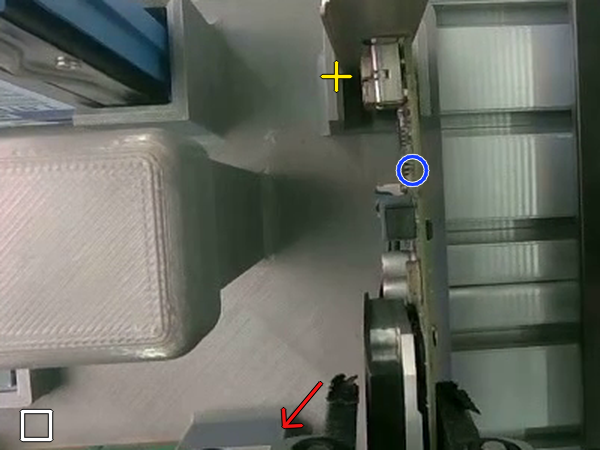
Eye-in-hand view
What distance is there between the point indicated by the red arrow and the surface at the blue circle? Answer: 11.3 cm
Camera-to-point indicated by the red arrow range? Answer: 20.7 cm
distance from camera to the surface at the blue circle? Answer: 13.6 cm
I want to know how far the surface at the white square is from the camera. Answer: 22.1 cm
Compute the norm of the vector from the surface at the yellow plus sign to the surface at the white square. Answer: 16.2 cm
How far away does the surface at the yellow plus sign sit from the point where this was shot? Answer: 17.1 cm
